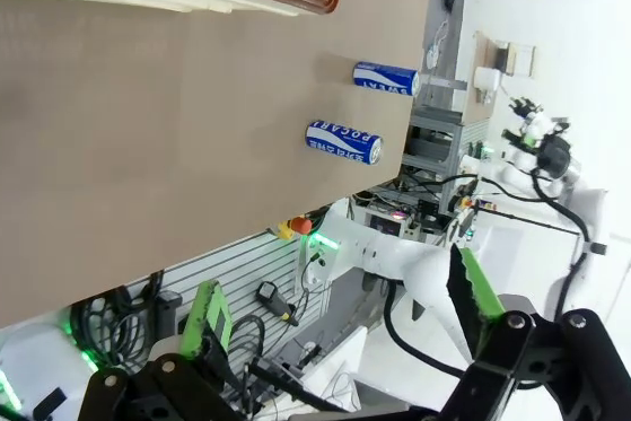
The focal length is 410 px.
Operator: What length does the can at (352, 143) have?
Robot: 13.9 cm
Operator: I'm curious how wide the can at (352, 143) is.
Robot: 5.0 cm
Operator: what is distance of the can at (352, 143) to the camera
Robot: 67.6 cm
